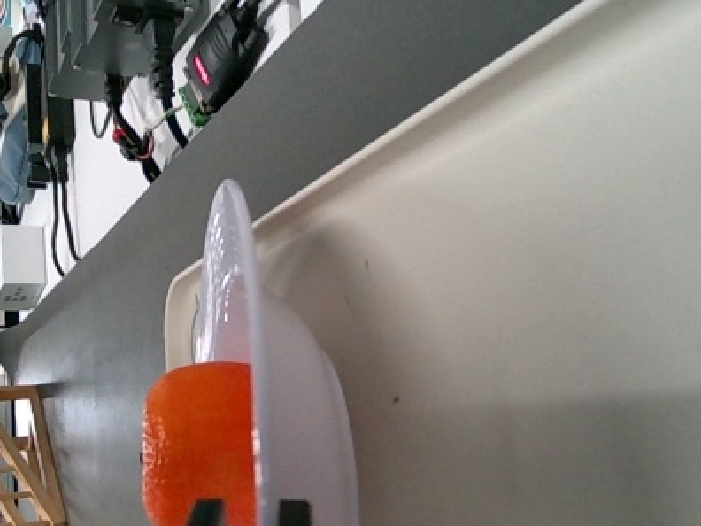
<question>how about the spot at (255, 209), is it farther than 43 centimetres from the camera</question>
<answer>no</answer>
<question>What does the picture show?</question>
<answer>A rounded orange object sits in a white dish beside a cream tray on a grey surface, with black cables and electronics in the background.</answer>
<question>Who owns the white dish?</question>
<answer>I can't tell from the photo who owns it.</answer>
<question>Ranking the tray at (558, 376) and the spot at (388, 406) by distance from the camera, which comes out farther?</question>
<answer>The spot at (388, 406) is the more distant one.</answer>
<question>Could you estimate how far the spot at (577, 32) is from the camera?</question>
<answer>It's roughly 17.3 centimetres from the lens.</answer>
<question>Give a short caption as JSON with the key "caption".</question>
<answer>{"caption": "A bright orange object in a white dish by a cream tray"}</answer>
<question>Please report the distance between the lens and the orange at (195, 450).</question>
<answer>It's 20.5 centimetres away.</answer>
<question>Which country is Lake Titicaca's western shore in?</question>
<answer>The western shore of Lake Titicaca is in Peru.</answer>
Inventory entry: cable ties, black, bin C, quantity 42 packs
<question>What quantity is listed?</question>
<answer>42 packs</answer>
